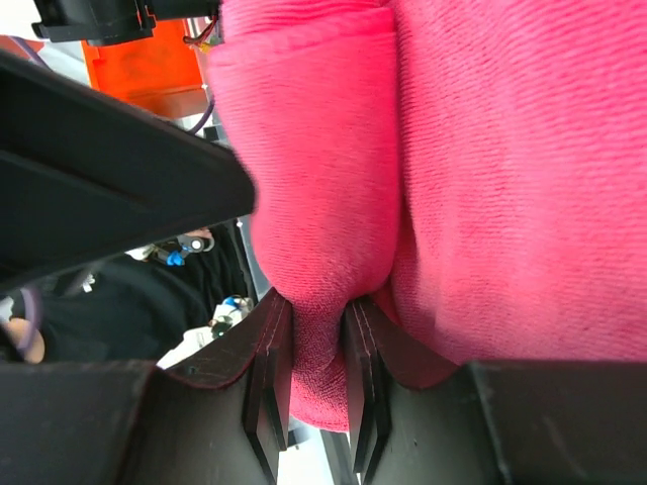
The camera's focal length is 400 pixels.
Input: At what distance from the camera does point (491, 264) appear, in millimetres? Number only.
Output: 89
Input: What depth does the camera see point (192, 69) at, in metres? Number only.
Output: 1.109
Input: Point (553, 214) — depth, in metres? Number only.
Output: 0.072
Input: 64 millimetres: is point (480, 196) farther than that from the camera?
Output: yes
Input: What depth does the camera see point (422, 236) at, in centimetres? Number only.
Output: 10.9
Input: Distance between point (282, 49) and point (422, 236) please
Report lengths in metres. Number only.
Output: 0.059
